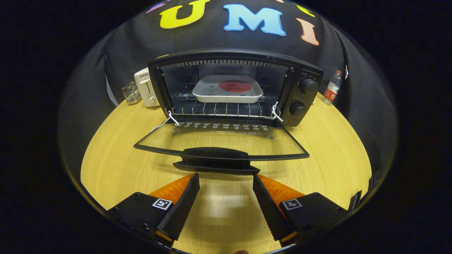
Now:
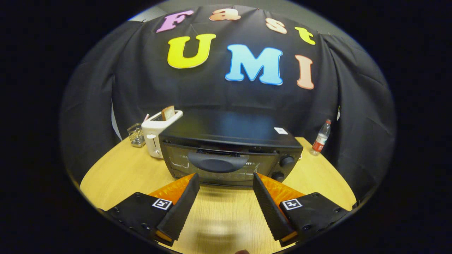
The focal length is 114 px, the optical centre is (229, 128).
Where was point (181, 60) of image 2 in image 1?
[174, 21]
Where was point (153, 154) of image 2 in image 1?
[149, 103]
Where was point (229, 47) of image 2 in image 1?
[224, 6]
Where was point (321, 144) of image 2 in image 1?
[333, 92]
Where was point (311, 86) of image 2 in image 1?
[316, 43]
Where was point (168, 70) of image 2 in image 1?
[162, 32]
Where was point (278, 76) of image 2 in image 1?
[280, 28]
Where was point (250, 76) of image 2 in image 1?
[251, 27]
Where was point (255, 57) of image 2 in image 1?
[254, 13]
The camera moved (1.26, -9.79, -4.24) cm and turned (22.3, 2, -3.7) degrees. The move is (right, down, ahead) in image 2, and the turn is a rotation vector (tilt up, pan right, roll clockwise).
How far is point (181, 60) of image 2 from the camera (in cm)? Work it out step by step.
Match in image 1: (174, 21)
Lens distortion: too large to triangulate
Depth by eye ≈ 53.4 cm
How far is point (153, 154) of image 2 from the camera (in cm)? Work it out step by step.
Match in image 1: (149, 103)
Lens distortion: too large to triangulate
Depth by eye ≈ 33.7 cm
